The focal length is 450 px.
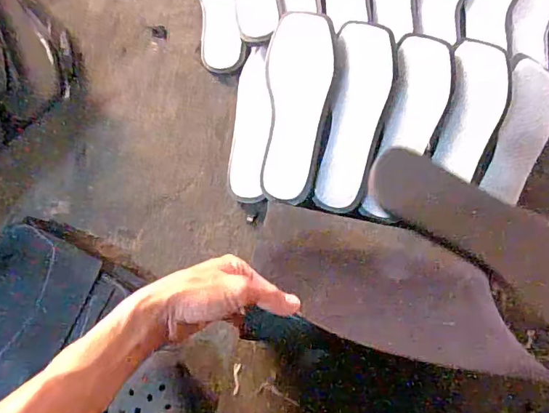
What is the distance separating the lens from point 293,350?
52.4 centimetres

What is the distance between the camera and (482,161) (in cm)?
56.0

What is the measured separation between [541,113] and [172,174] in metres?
0.510

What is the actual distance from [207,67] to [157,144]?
13.9 centimetres

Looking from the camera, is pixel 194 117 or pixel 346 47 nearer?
pixel 346 47

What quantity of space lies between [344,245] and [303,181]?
0.096 meters

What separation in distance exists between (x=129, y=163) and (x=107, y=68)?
0.160 meters

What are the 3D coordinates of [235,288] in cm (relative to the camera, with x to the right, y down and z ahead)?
(-3.4, 7.1, 39.2)

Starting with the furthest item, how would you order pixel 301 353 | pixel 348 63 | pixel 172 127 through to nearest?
pixel 172 127, pixel 348 63, pixel 301 353

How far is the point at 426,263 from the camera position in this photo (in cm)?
52.7

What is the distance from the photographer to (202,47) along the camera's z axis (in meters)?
0.676

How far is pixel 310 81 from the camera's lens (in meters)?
0.574

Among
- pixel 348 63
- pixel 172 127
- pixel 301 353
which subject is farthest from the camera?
pixel 172 127

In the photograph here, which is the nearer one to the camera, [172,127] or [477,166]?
[477,166]

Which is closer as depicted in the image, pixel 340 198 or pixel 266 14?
pixel 340 198

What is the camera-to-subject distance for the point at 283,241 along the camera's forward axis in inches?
22.12

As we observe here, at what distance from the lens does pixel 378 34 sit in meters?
0.585

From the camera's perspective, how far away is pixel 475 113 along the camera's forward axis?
0.570 metres

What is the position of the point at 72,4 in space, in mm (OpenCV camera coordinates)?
(-325, -324, 722)

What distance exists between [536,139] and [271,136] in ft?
1.163

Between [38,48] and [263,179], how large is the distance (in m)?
0.359

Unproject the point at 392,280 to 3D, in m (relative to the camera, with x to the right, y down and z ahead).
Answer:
(0.142, 0.089, 0.537)

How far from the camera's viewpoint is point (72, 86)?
0.630m
